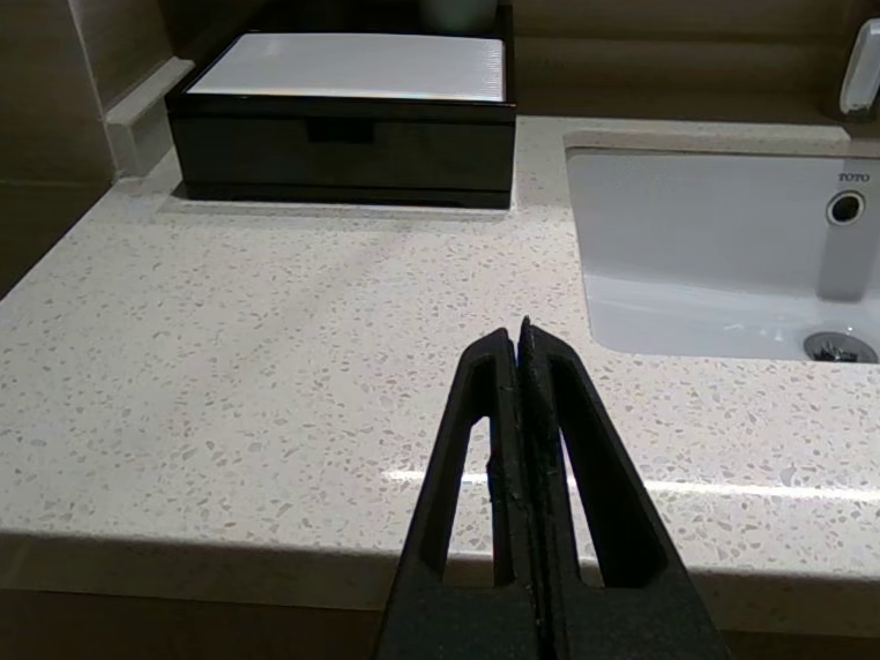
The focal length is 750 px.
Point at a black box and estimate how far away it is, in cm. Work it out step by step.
Location: (358, 150)
Endpoints: (170, 123), (515, 107)
Apparent span = √((515 − 170)² + (123 − 107)²) = 345 px
True span ≈ 21.2 cm
Distance from the camera = focal length × true span ÷ apparent span = 750 × 21.2 ÷ 345 = 46.1 cm
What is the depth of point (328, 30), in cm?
57.2
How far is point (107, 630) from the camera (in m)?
0.33
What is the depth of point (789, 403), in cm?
34.1
